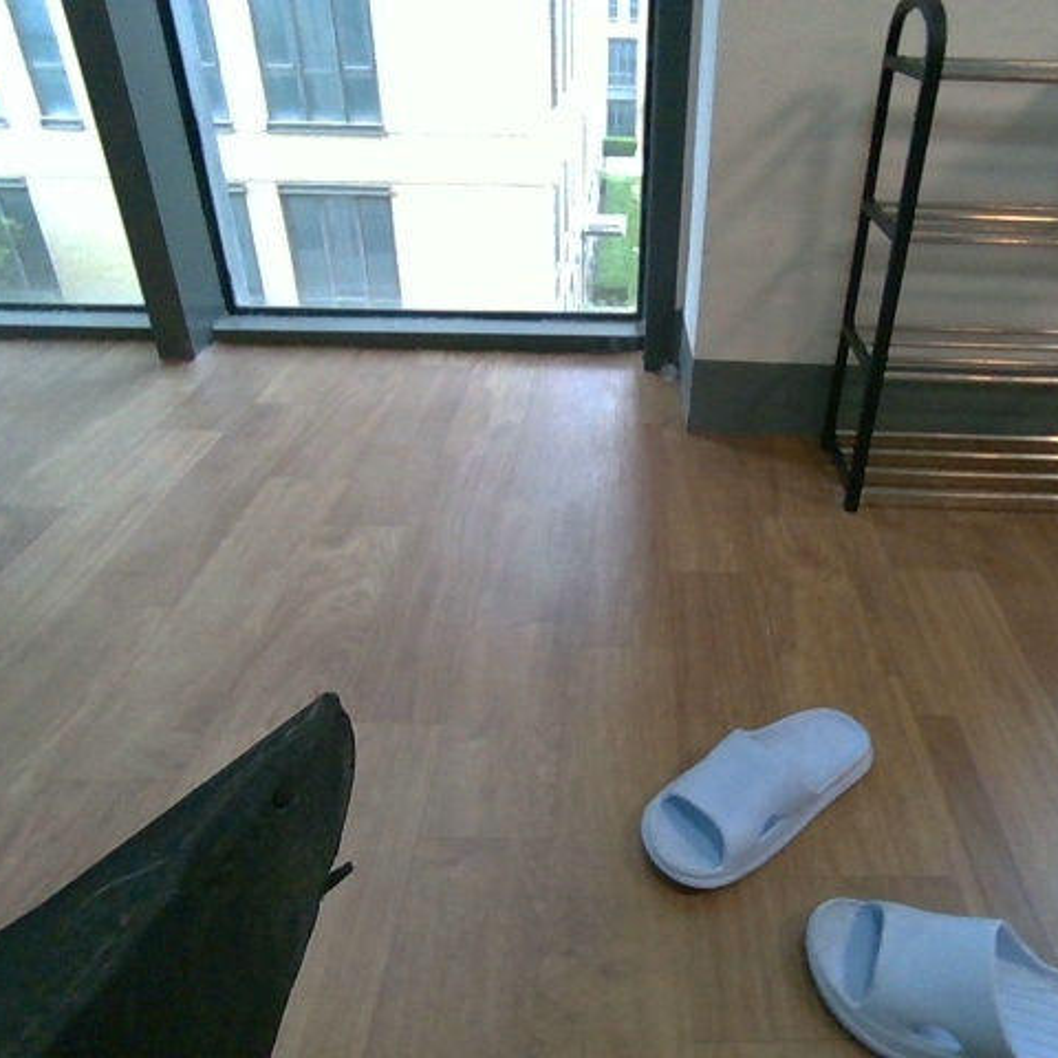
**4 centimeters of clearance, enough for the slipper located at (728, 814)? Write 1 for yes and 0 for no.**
0

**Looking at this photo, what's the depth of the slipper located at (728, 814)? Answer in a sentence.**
The slipper located at (728, 814) has a depth from the camera of 64.4 centimeters.

